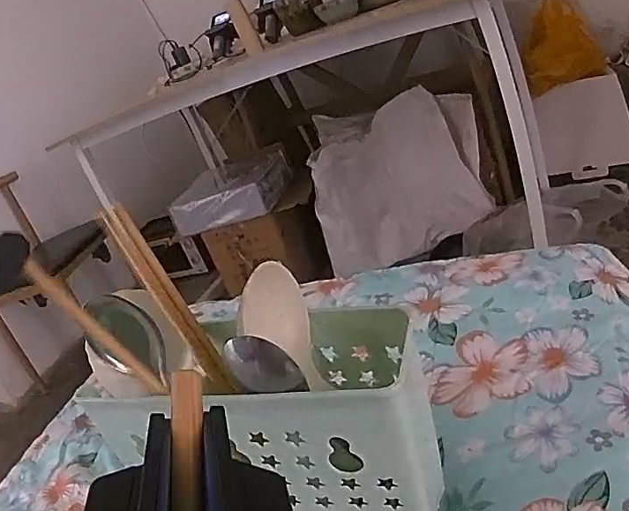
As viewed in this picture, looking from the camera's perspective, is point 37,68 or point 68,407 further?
point 37,68

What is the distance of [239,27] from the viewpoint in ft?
4.477

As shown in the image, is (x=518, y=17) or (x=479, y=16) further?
(x=518, y=17)

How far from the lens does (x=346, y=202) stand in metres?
1.564

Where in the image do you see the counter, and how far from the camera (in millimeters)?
[585, 420], 305 millimeters

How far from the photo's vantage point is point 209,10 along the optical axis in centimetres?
235.8

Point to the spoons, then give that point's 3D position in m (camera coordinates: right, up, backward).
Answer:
[267, 363], at (-0.019, -0.045, -0.225)

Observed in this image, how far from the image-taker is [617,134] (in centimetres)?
153.8

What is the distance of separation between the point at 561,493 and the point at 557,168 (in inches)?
62.14

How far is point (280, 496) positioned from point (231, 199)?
4.665 ft

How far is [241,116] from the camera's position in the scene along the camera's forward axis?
1955mm

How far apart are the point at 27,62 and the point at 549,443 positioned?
219.5 centimetres

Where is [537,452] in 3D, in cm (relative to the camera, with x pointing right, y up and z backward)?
(14.2, -11.3, -29.7)

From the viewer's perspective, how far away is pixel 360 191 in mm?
1573

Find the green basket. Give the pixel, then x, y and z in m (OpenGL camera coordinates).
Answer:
(329, 447), at (0.009, -0.084, -0.231)

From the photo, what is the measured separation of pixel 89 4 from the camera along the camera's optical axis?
216.8cm

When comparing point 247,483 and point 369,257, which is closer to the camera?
point 247,483

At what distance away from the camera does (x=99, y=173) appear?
1.451m

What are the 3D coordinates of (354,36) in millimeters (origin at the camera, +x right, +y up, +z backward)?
(92, 412, -977)
